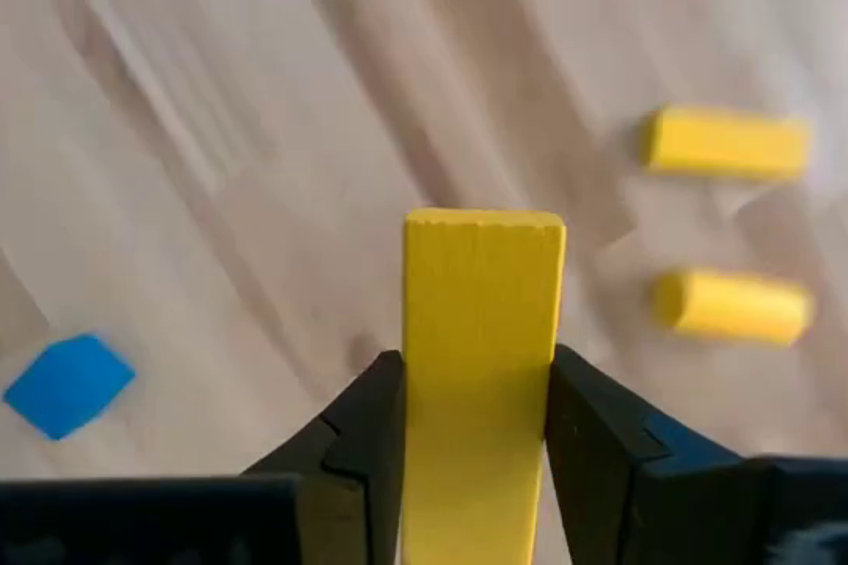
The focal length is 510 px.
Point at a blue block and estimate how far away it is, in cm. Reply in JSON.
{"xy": [77, 375], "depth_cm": 21.8}
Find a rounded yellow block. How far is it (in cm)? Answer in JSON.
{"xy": [748, 306], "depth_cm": 23.7}
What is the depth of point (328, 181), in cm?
24.2
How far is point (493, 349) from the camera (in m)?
0.094
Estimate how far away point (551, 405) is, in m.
0.092
